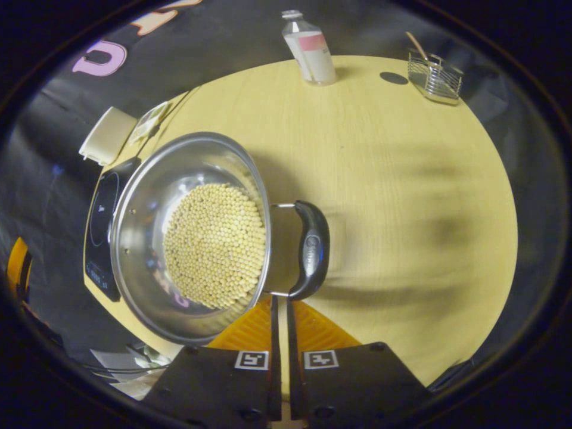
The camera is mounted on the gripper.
Between the surface at [311, 211] and the surface at [151, 249], the one closer to the camera is the surface at [311, 211].
From the camera's viewpoint, the closer of the surface at [208, 277] and the surface at [159, 224] is the surface at [208, 277].
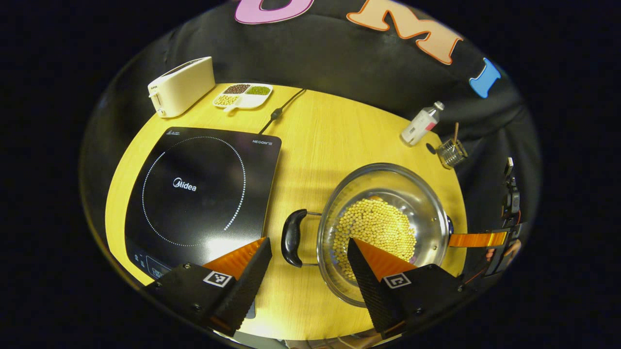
Between the surface at [338, 116] and the surface at [321, 152], the one closer to the camera is the surface at [321, 152].
From the camera's viewpoint, the closer of the surface at [316, 282] and the surface at [200, 113] is the surface at [316, 282].
